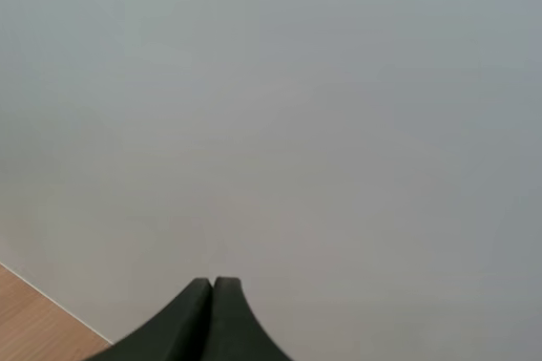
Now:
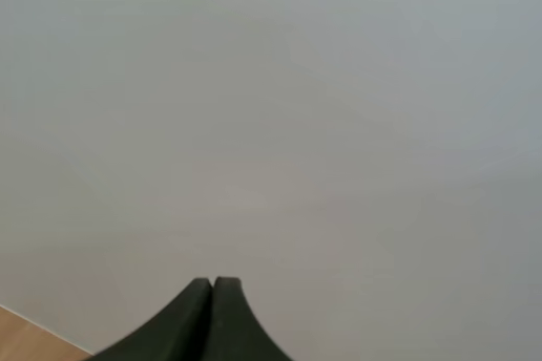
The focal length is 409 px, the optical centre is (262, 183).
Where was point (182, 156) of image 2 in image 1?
[355, 236]
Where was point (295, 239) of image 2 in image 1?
[505, 350]
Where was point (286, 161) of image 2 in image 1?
[509, 255]
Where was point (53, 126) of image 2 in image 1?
[199, 190]
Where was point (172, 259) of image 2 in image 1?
[325, 344]
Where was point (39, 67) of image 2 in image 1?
[190, 128]
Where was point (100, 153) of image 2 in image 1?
[251, 223]
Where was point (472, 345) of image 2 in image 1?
out of view
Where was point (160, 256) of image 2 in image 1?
[310, 338]
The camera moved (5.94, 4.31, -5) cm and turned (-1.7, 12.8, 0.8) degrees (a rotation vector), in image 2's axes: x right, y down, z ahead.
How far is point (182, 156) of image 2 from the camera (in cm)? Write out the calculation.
Same point in image 1: (355, 236)
Lens distortion: small
With the camera's turn undone = (355, 236) rotated by (1.7, -12.8, -0.8) degrees = (263, 222)
Disparity in x = 263 − 182 = 81 px
Pixels from centre = 263 − 262 = 1 px
Depth = (focal length × move right − pixels from centre × move ahead) ÷ disparity = (409 × 5.94 − 1 × (-5)) ÷ 81 = (2429.46 − (-5)) ÷ 81 = 2434.46 ÷ 81 = 30.1 cm
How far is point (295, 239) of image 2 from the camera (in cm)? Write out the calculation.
Same point in image 1: (505, 350)
Lens distortion: small
With the camera's turn undone = (505, 350) rotated by (1.7, -12.8, -0.8) degrees = (394, 318)
Disparity in x = 394 − 295 = 99 px
Pixels from centre = 394 − 262 = 132 px
Depth = (focal length × move right − pixels from centre × move ahead) ÷ disparity = (409 × 5.94 − 132 × (-5)) ÷ 99 = (2429.46 − (-660)) ÷ 99 = 3089.46 ÷ 99 = 31.2 cm
